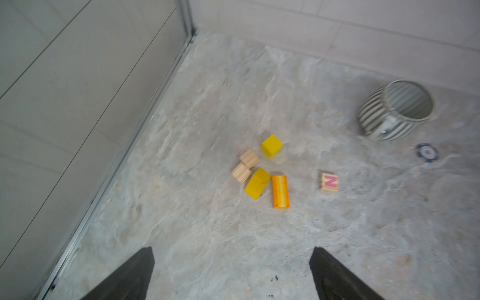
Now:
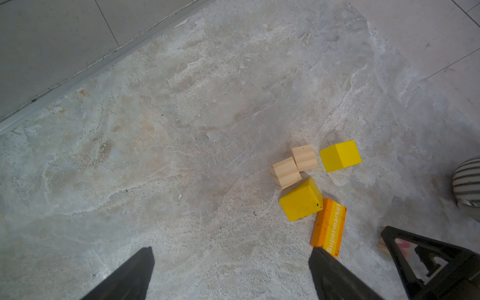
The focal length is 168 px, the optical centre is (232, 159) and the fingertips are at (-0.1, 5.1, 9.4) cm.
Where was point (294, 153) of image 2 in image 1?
[242, 159]
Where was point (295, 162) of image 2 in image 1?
[244, 164]
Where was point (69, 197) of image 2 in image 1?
[131, 242]
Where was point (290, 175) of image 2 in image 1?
[243, 174]
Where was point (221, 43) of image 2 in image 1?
[178, 116]
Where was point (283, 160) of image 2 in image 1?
[236, 167]
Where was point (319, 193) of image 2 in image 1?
[266, 175]
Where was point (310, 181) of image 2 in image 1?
[258, 170]
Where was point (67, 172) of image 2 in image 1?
[125, 230]
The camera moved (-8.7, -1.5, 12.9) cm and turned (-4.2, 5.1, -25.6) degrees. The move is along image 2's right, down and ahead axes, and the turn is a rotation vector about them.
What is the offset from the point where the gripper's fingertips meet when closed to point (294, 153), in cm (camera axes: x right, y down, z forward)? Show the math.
Same point in image 1: (242, 159)
Lens distortion: small
Corrected for the turn = (242, 159) rotated by (4.2, -5.1, 25.6) degrees = (229, 148)
Parallax in x = 229 - 294 = -65 px
Pixels from centre = 229 - 232 = -3 px
Depth = (focal length * move right - pixels from centre * move ahead) / parallax = (168 * (-8.7) - (-3) * 12.9) / (-65) = (-1461.6 - (-38.7)) / (-65) = -1422.9 / (-65) = 21.9 cm
Right of the camera = (x - centre x) * depth / focal length = (294 - 232) * 21.9 / 168 = 8.1 cm
Down from the camera = (y - centre y) * depth / focal length = (153 - 159) * 21.9 / 168 = -0.8 cm
From the fingertips = (right, down, depth) - fingertips = (8.1, -0.8, 21.9) - (-0.1, 5.1, 9.4) = (8.2, -5.9, 12.5) cm
Between the fingers? no
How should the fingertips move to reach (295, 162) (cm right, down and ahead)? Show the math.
Same point in image 1: (244, 164)
Lens distortion: small
Corrected for the turn = (244, 164) rotated by (4.2, -5.1, 25.6) degrees = (229, 153)
Parallax in x = 229 - 295 = -66 px
Pixels from centre = 229 - 232 = -3 px
Depth = (focal length * move right - pixels from centre * move ahead) / parallax = (168 * (-8.7) - (-3) * 12.9) / (-66) = (-1461.6 - (-38.7)) / (-66) = -1422.9 / (-66) = 21.6 cm
Right of the camera = (x - centre x) * depth / focal length = (295 - 232) * 21.6 / 168 = 8.1 cm
Down from the camera = (y - centre y) * depth / focal length = (162 - 159) * 21.6 / 168 = 0.4 cm
From the fingertips = (right, down, depth) - fingertips = (8.1, 0.4, 21.6) - (-0.1, 5.1, 9.4) = (8.2, -4.7, 12.2) cm
Between the fingers? no
